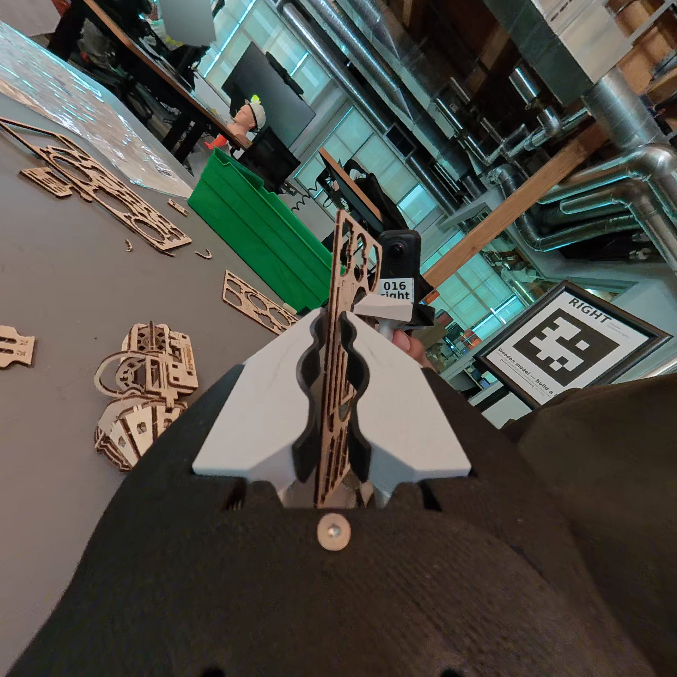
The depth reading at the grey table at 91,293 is 8.2 inches.
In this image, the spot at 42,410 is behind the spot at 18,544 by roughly 1.3 inches.
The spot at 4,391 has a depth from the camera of 5.2 inches.
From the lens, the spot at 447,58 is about 148.3 inches away.
